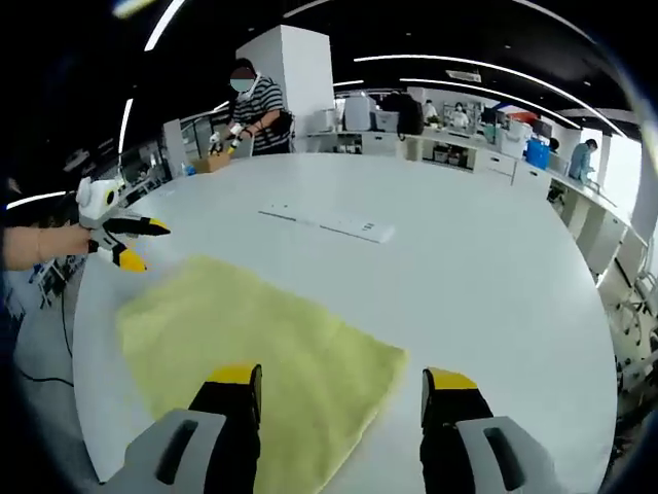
[request] Depth of the surface at <354, 309> from the viewer? (Unit: millimeters) Leave out the unit.
[reply] 236
[request] How far is the surface at <290, 94> from where the picture was taken? (Unit: millimeters) Leave out the unit.
[reply] 2088
[request] Of the surface at <360, 170> and the surface at <178, 358>, which one is farther from the camera?
[reply] surface at <360, 170>
[request] Compute the depth of the surface at <319, 83> in camera coordinates. (Unit: millimeters) Leave out the unit.
[reply] 2345
[request] How far off is the surface at <438, 271> from whoever took this picture? (Unit: millimeters) Leave out the unit.
[reply] 269
